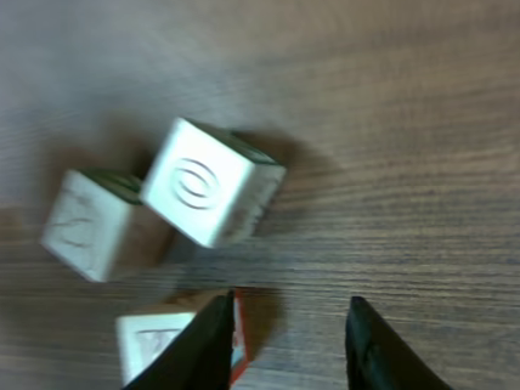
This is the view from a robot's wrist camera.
Operator: If the white bird cube at (106, 236) slid steadily leftward across the picture while the circle stayed put, would their side-to-side gap shrink at first?
Robot: No
Operator: Sweeping the white bird cube at (106, 236) farther from the circle: fingers go on which side of the white bird cube at (106, 236), right or left, in the camera view?
Robot: Right
